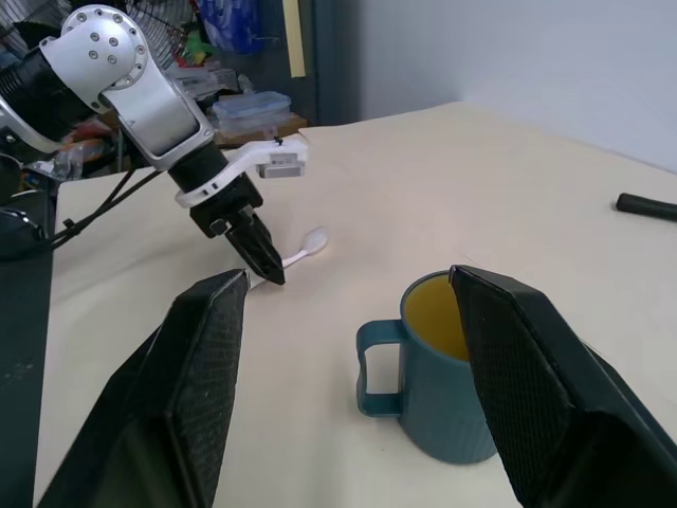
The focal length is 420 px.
Prompt: Which one is farther, camera-wise: the spot at column 227, row 324 or the spot at column 561, row 485?
Response: spot at column 227, row 324

Prompt: Where along the depth axis is the spot at column 213, row 431, counting from the camera? Give it in centimeters. A rough figure will do. Number only.
Response: 7

Prompt: In this image, which is closer: the spot at column 527, row 425 or the spot at column 128, row 33?
Response: spot at column 527, row 425

Prompt: Estimate depth: the spot at column 409, row 399. Give it in centimeters. A rough figure will do. Number only.
Response: 24

Prompt: In this picture, how far from the camera is the spot at column 512, row 414? Give it in centimeters. A rough figure will do. Number only.
Response: 7

Prompt: How far is the spot at column 128, row 33 to the spot at column 227, row 324? Give it in centimeters. A rough figure will do. Number only.
Response: 29

